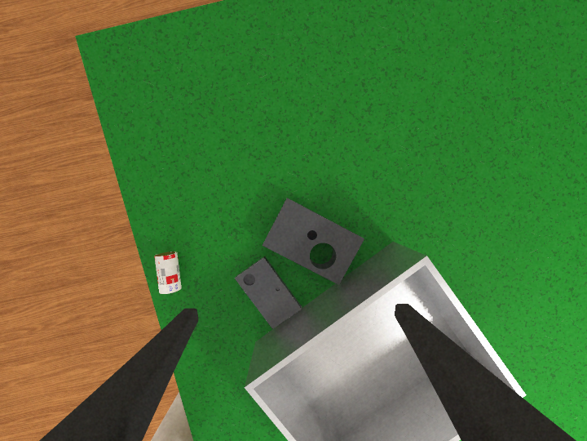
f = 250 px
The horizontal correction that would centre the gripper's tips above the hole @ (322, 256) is 5.9 cm.
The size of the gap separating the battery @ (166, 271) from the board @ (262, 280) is 8.8 cm.
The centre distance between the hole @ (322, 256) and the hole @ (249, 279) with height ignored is 12.7 cm.
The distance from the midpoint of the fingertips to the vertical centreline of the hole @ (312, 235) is 3.1 cm.
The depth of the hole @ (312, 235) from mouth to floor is 2.6 cm.
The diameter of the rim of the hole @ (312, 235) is 1.5 cm.
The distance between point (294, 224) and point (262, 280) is 11.1 cm.
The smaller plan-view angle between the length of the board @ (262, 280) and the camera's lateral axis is 55°.
